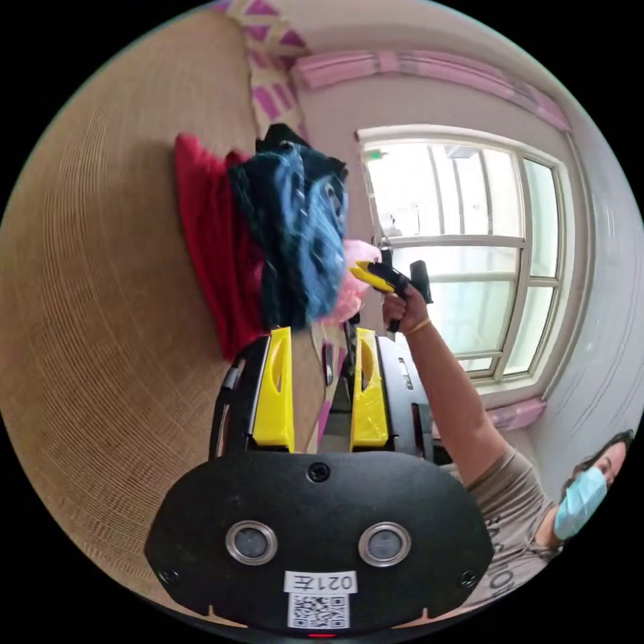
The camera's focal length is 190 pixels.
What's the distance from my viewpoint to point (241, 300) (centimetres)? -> 25.1 cm
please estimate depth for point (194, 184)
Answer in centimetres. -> 16.8 cm
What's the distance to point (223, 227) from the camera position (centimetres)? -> 21.5 cm
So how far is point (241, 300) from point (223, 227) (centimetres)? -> 10.7 cm
